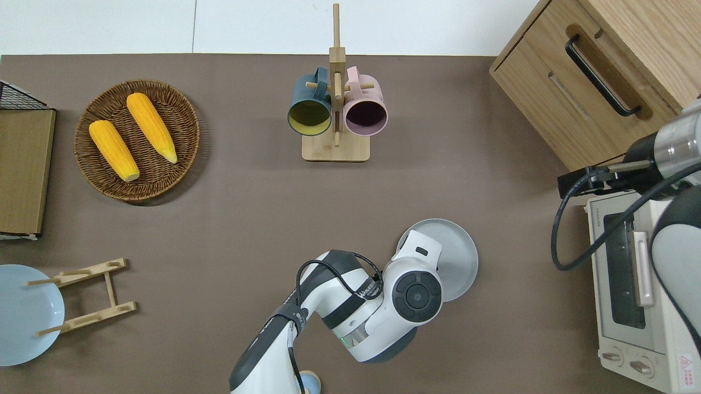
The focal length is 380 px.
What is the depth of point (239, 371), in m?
0.434
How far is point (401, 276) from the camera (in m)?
0.518
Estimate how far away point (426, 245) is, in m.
0.664
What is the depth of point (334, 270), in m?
0.555
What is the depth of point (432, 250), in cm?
66.2
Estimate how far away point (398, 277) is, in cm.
52.0
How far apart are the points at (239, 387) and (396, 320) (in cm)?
21.3
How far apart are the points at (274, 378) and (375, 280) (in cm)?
37.2
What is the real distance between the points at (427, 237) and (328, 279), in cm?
21.4
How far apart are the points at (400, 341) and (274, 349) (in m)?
0.190
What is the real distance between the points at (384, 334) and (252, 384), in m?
0.192
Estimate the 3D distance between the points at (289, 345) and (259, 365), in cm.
4.6
